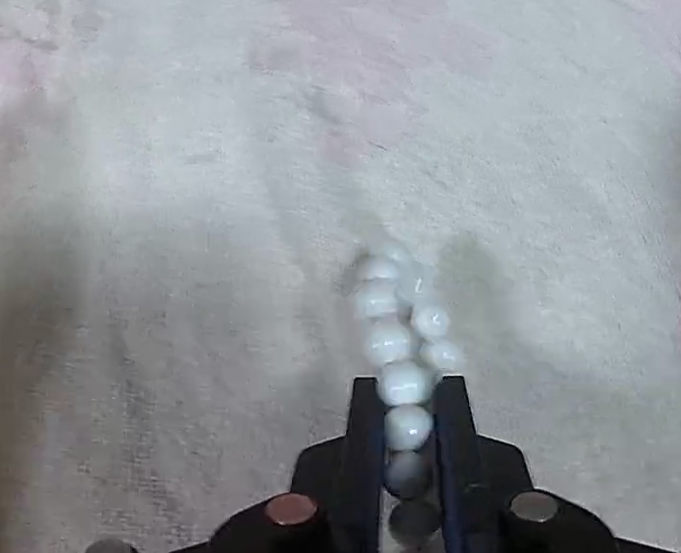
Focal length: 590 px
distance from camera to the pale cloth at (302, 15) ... 21.2 cm
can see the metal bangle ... false
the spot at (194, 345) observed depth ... 15.4 cm
